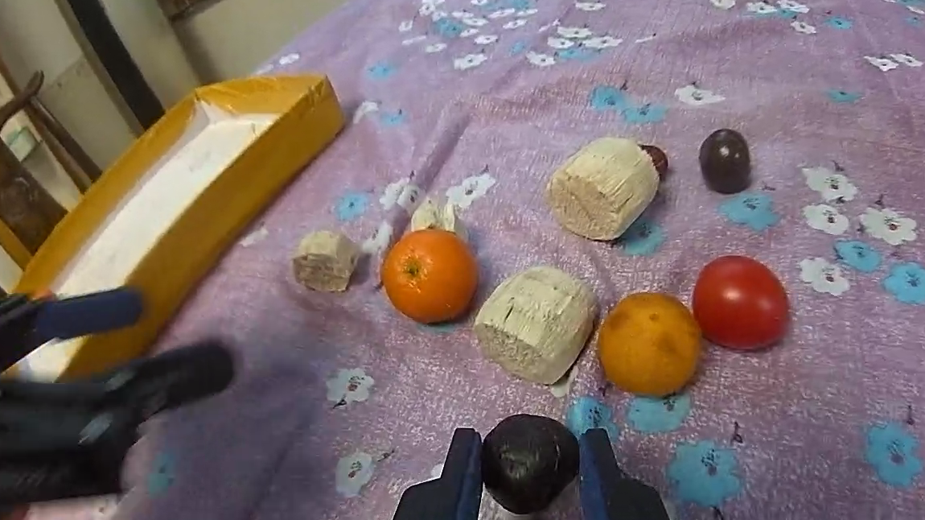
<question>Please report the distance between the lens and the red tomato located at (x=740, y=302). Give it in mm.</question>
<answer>Roughly 140 millimeters from the viewpoint.</answer>
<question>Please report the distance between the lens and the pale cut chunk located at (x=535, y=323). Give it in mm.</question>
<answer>Roughly 146 millimeters from the viewpoint.</answer>
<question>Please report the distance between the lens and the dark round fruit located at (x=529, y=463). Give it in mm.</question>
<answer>Roughly 117 millimeters from the viewpoint.</answer>
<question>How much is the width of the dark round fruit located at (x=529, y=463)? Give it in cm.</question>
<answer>Probably around 2.6 centimeters.</answer>
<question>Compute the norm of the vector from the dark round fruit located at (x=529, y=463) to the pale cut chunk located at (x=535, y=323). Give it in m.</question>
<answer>Best guess: 0.044 meters.</answer>
